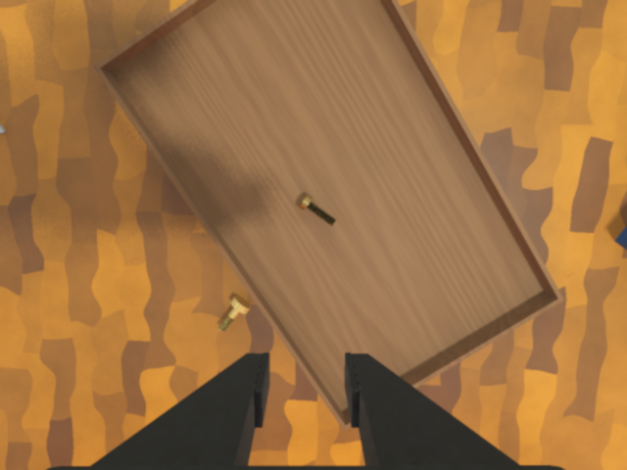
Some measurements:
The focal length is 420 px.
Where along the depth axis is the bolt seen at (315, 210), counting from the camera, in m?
Approximately 0.29 m
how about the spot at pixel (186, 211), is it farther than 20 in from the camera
No
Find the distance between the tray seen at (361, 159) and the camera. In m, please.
Approximately 0.29 m
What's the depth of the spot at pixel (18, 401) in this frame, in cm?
Approximately 32 cm
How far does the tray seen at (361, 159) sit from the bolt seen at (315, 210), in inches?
Approximately 2 in
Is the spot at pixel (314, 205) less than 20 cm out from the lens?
No
